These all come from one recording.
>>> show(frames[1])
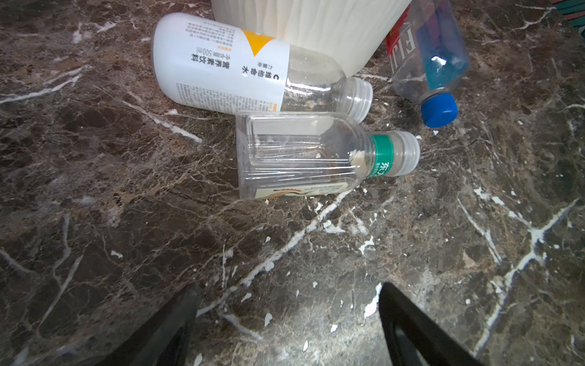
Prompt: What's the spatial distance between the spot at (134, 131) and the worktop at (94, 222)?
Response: 7.9 centimetres

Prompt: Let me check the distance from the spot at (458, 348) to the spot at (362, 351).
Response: 13.7 centimetres

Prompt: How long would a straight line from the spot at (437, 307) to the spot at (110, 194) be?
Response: 30.3 centimetres

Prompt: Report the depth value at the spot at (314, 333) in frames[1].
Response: 16.5 centimetres

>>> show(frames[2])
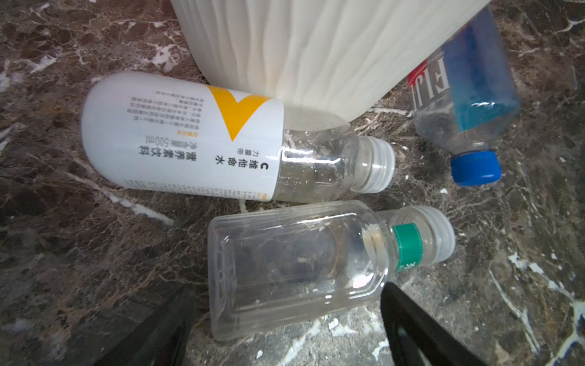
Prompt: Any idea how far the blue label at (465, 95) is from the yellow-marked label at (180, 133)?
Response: 20.9 centimetres

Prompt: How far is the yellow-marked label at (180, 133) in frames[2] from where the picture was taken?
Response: 10.6 centimetres

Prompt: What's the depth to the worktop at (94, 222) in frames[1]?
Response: 16.4 centimetres

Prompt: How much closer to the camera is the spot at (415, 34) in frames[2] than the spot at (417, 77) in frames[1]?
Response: 12.9 centimetres

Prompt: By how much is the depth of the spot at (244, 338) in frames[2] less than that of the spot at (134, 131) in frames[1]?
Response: 4.6 centimetres

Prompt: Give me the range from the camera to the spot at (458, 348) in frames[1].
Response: 6.0 centimetres

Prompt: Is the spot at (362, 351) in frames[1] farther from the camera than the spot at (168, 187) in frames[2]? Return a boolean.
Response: true

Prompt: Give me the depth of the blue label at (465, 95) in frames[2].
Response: 16.3 centimetres

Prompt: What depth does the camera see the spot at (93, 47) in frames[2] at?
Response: 18.1 centimetres

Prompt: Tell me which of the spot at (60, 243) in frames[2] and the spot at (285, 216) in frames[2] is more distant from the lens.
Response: the spot at (60, 243) in frames[2]

